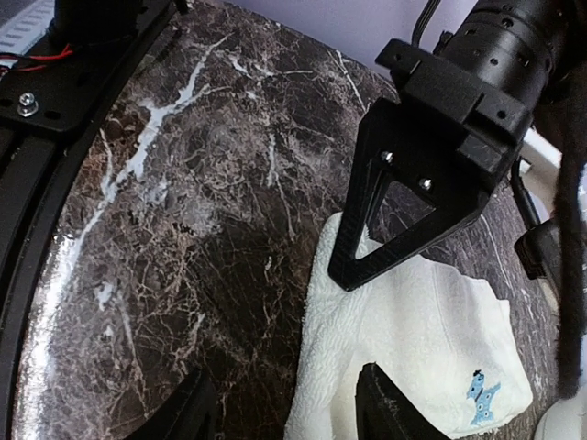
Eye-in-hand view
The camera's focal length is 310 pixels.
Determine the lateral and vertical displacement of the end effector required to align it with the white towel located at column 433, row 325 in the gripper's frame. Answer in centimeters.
right by 9.7, then down by 5.4
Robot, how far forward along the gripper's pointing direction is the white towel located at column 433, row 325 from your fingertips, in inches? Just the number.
2.9
